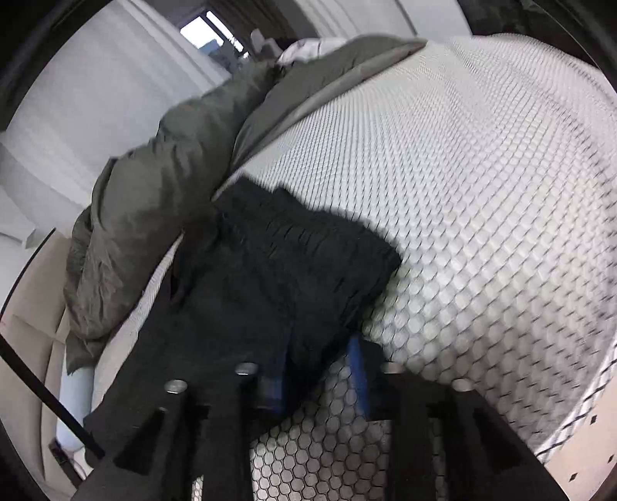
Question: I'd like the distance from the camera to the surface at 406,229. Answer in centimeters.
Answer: Roughly 15.4 centimeters from the viewpoint.

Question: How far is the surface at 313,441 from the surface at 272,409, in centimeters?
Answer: That's roughly 7.2 centimeters.

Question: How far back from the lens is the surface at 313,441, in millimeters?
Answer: That's 110 millimeters.

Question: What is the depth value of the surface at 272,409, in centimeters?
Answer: I'd say 6.6 centimeters.

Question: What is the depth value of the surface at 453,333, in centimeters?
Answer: It's roughly 10.2 centimeters from the lens.

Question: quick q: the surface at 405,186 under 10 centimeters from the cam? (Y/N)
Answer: N

